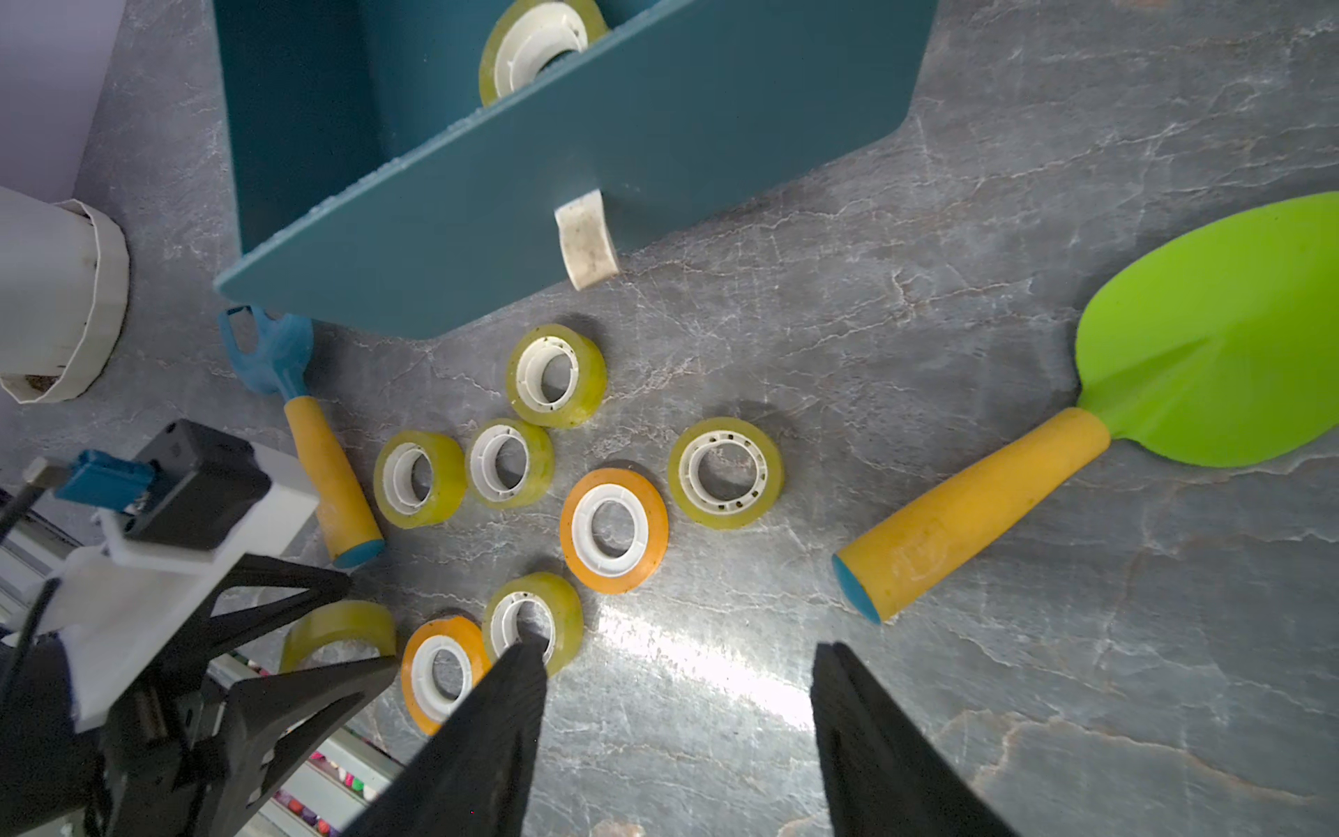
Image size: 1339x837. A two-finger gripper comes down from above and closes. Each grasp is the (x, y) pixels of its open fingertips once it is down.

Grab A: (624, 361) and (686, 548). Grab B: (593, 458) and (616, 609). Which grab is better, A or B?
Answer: B

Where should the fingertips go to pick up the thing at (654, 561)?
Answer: [[598, 448], [633, 615]]

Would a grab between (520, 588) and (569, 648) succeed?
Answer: No

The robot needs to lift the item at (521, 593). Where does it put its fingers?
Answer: [[521, 552], [567, 693]]

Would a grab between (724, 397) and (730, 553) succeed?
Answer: Yes

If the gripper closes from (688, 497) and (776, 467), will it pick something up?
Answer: No

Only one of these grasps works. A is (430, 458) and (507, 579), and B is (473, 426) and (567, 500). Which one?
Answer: B

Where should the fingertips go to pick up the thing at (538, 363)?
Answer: [[481, 405], [575, 500]]

